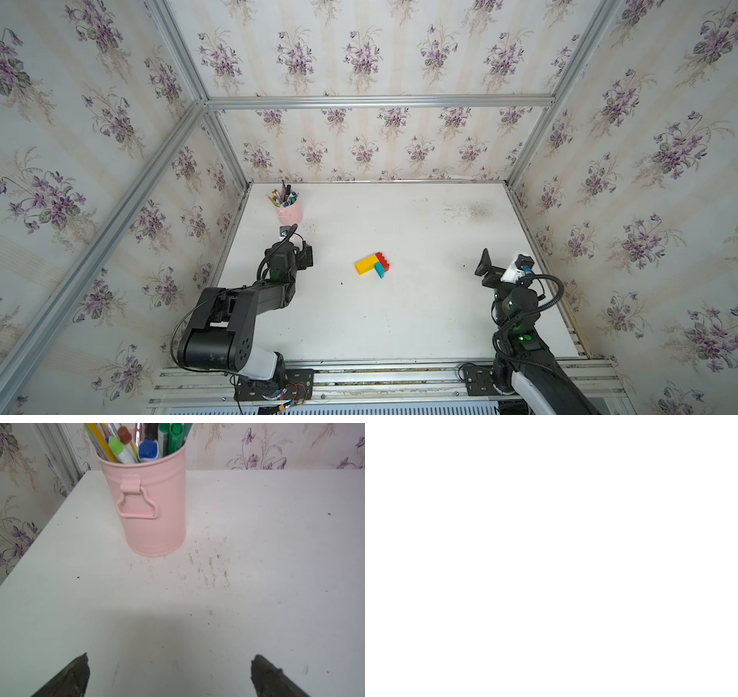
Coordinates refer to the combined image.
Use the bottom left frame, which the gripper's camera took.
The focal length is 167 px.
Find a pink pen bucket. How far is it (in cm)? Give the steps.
Location: (166, 512)
Opposite edges: (142, 462), (152, 557)
Size in pixels = sqrt((152 - 142)**2 + (557 - 462)**2) = 96 px
Physical size ~ 11.3 cm
Distance = focal length * physical size / size in pixels = 167 * 11.3 / 96 = 19.7 cm
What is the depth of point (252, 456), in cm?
36.0
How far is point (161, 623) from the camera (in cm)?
18.2
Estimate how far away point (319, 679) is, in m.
0.14
